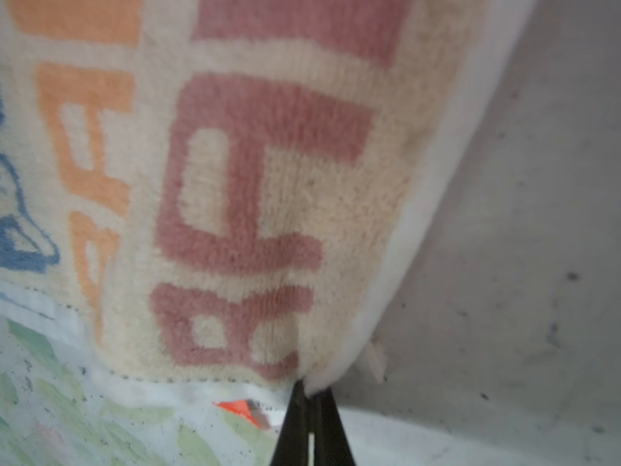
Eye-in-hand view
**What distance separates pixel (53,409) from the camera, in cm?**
17.2 cm

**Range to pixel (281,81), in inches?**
2.0 in

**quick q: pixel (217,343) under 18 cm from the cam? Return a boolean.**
True

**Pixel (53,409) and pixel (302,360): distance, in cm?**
20.8 cm

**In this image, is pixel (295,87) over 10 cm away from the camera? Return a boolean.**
False

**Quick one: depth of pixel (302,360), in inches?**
3.1 in

